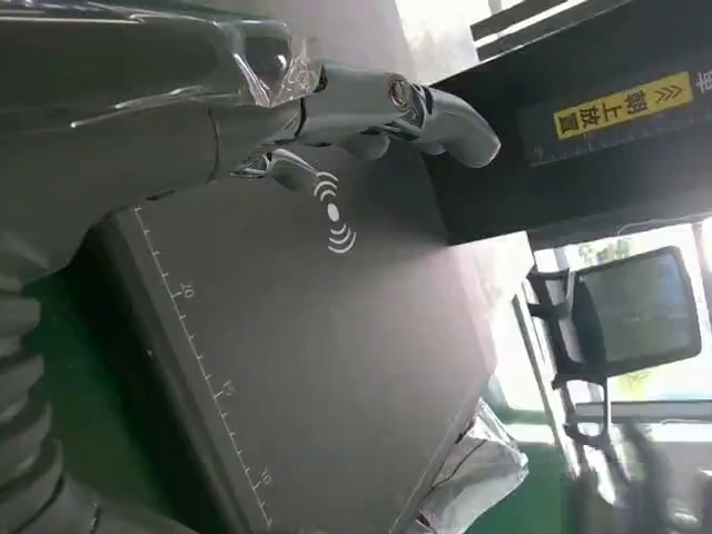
Please tell me the depth of point (680, 340) as seen from the camera. In centimeters, please. ~106.5 cm
Please tell me the depth of point (200, 307) as seen from the camera. In centimeters, please. ~24.0 cm
Please tell me the depth of point (636, 310) as seen from the camera. In centimeters, please. ~109.9 cm
